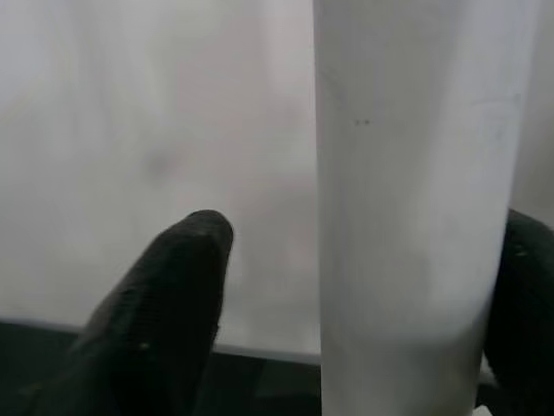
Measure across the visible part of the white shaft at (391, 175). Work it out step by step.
Physical size ~ 3.1 cm
Opposite edges: (319, 175), (511, 175)
Size in pixels = 511 - 319 = 192 px
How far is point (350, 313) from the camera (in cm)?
7.3
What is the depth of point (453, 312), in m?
0.068
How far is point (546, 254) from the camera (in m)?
0.069
